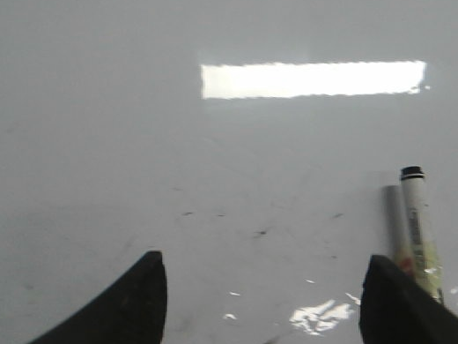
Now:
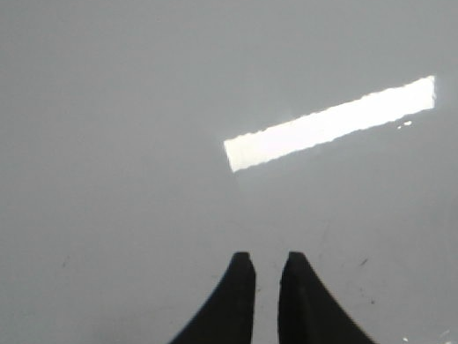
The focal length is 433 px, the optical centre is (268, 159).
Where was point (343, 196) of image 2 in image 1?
[333, 143]
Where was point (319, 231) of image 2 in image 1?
[300, 172]
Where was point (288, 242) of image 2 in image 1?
[265, 175]
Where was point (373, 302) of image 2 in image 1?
[335, 256]
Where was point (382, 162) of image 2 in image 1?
[383, 120]
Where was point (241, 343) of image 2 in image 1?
on the gripper
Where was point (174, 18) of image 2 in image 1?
out of view
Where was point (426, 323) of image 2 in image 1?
hidden
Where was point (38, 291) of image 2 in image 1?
out of view
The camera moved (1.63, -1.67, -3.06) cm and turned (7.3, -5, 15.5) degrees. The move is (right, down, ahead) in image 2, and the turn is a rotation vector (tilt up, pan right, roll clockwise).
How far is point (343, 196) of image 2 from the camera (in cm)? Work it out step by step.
Match in image 1: (333, 143)
Lens distortion: small
With the camera's turn undone = (333, 143) rotated by (-7.3, 5, -15.5) degrees = (373, 176)
Parallax in x = 373 - 343 = 30 px
Pixels from centre = 373 - 268 = 105 px
Depth = (focal length · move right - pixels from centre · move ahead) / parallax = (433 · 1.63 - 105 · (-3.06)) / 30 = (705.79 - (-321.3)) / 30 = 1027.09 / 30 = 34.2 cm
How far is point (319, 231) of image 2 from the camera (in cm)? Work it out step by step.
Match in image 1: (300, 172)
Lens distortion: small
With the camera's turn undone = (300, 172) rotated by (-7.3, 5, -15.5) degrees = (348, 213)
Parallax in x = 348 - 319 = 29 px
Pixels from centre = 348 - 268 = 80 px
Depth = (focal length · move right - pixels from centre · move ahead) / parallax = (433 · 1.63 - 80 · (-3.06)) / 29 = (705.79 - (-244.8)) / 29 = 950.59 / 29 = 32.8 cm
